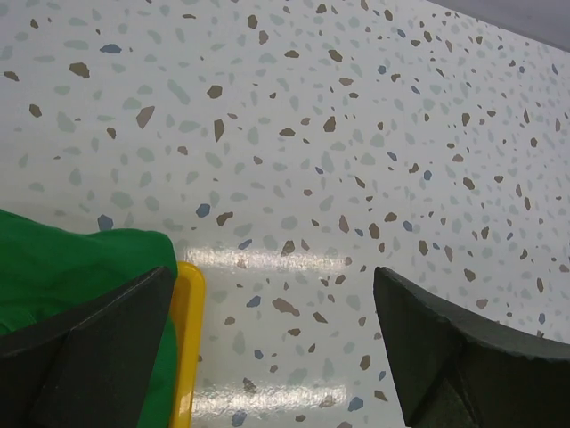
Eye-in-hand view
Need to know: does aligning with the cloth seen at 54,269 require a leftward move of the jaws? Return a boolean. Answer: True
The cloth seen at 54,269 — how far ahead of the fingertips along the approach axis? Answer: 0.048 m.
